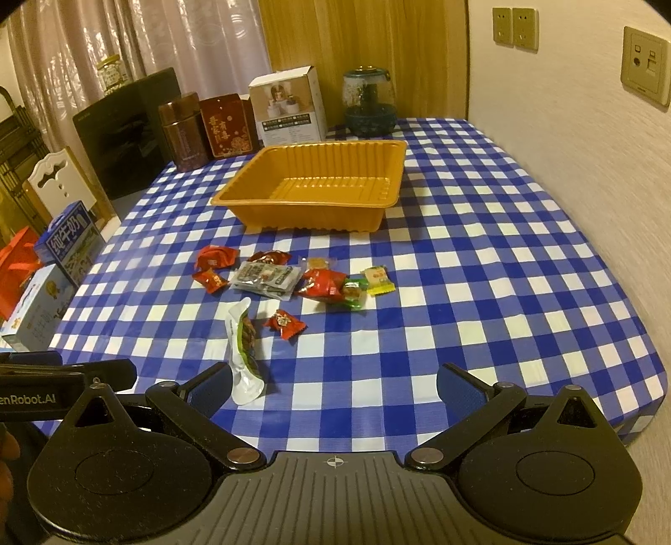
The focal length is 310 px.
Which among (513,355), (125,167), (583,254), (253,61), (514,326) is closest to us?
(513,355)

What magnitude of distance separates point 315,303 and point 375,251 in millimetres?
111

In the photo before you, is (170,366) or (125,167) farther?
(125,167)

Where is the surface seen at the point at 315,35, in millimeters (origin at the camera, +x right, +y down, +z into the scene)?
(-47, -619, 574)

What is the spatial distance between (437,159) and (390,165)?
0.131 meters

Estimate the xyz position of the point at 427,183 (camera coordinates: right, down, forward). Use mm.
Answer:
(162, -186, 510)

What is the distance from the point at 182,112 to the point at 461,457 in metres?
0.827

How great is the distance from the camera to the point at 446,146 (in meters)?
0.614

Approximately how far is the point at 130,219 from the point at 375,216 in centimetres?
55.0

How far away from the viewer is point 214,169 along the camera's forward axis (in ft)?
2.263

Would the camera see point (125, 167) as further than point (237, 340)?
Yes

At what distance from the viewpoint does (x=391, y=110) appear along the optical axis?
0.641 m

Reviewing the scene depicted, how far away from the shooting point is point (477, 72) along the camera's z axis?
597mm

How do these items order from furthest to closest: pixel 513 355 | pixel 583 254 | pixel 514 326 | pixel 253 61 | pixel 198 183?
1. pixel 253 61
2. pixel 198 183
3. pixel 583 254
4. pixel 514 326
5. pixel 513 355

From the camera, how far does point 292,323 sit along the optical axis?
33.0cm

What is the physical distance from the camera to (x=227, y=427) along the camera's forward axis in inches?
10.46

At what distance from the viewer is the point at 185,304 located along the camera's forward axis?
38.7 centimetres

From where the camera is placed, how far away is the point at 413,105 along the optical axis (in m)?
0.721

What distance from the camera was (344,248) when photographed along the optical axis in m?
0.419

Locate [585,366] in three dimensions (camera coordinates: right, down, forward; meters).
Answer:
(0.262, 0.079, 0.244)

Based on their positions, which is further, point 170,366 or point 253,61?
point 253,61

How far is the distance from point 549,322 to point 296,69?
2.260 ft

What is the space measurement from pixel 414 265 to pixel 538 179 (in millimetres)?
358
